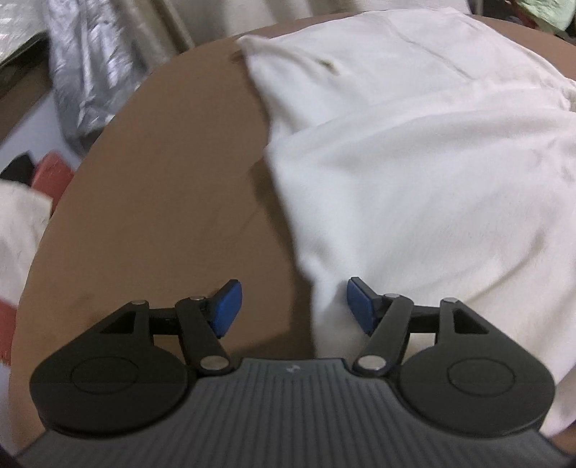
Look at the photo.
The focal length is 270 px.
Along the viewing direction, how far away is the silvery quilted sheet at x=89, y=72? 0.589 metres
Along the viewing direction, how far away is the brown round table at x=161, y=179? 0.265 metres
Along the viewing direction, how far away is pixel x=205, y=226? 0.214 metres
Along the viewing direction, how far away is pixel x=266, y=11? 0.646 metres
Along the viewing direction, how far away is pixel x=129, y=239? 0.231 metres
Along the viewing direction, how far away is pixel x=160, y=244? 0.217 metres
